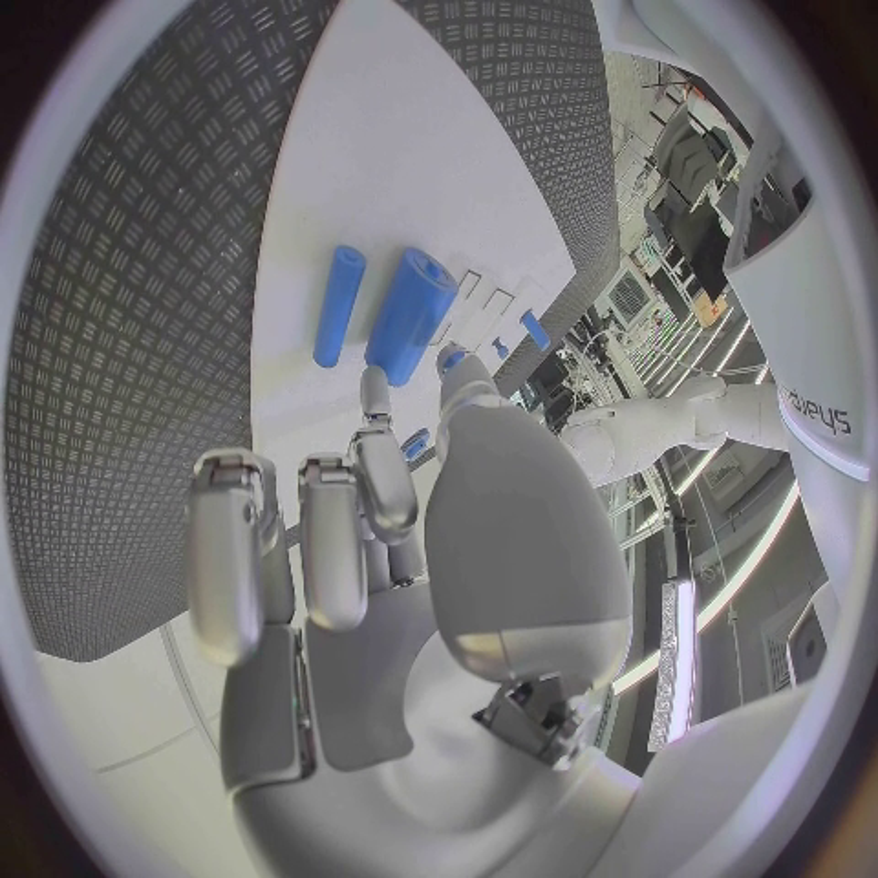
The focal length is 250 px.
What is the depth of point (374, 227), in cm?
9.4
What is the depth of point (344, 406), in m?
0.19
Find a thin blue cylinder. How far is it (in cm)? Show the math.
Position in the image: (337, 304)
Edges: (325, 367), (352, 247)
Span in pixels = sqrt((352 - 325)**2 + (367 - 247)**2) = 123 px
Real span ~ 4.9 cm
Depth = focal length * real span / span in pixels = 250 * 4.9 / 123 = 10.0 cm
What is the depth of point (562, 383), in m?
1.53
